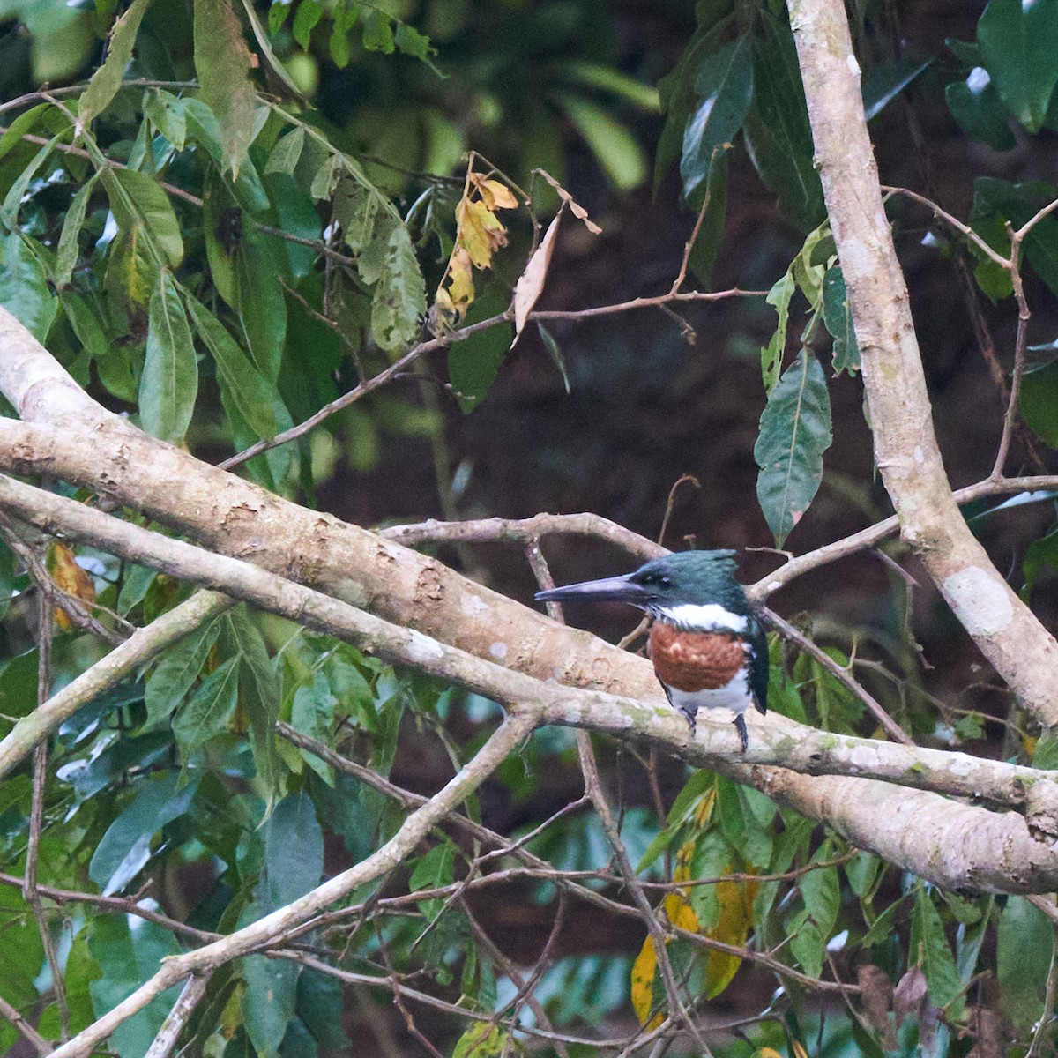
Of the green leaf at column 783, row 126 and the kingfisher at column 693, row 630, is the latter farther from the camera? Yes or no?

No

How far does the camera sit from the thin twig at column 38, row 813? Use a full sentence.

The thin twig at column 38, row 813 sits 110.2 cm from the camera.

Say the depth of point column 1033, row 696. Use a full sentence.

The camera depth at point column 1033, row 696 is 109.7 cm.

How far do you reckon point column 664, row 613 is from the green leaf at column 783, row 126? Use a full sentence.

Point column 664, row 613 and the green leaf at column 783, row 126 are 40.1 cm apart.

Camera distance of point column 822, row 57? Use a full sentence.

Measured from the camera, point column 822, row 57 is 109.3 cm away.

